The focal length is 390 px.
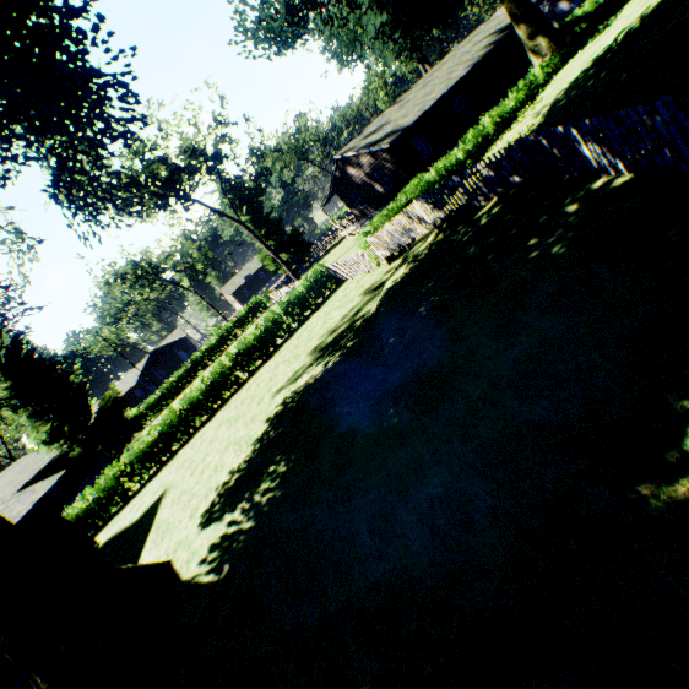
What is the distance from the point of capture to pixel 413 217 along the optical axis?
49.7 feet

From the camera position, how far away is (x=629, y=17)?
13217 millimetres

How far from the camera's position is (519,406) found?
6.07 metres

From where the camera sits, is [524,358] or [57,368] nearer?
[524,358]

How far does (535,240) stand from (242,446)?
11.8 meters

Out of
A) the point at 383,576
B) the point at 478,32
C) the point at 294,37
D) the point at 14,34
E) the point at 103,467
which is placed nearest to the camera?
the point at 383,576

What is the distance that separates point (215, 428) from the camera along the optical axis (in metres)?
20.1

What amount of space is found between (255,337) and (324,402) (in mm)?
13139

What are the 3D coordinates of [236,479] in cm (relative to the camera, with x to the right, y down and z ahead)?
(-347, 431, 1266)

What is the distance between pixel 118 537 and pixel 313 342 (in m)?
12.2

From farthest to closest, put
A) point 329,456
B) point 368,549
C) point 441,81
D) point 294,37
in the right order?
point 441,81 > point 294,37 > point 329,456 > point 368,549

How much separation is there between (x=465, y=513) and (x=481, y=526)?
35cm

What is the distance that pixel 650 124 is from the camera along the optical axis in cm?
572

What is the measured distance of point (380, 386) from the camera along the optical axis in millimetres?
10340

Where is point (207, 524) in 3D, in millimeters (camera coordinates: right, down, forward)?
(-3994, 5231, 11612)

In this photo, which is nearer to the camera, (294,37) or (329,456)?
(329,456)

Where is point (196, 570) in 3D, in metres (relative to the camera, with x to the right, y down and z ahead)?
(-3.67, 5.61, 9.92)

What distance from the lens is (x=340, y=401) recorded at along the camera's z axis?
11475 mm

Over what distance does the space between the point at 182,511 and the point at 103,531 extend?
996cm

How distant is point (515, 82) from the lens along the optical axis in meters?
31.4

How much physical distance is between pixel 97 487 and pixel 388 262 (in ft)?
65.1

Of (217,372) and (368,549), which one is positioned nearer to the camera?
(368,549)

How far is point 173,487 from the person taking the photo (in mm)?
17290
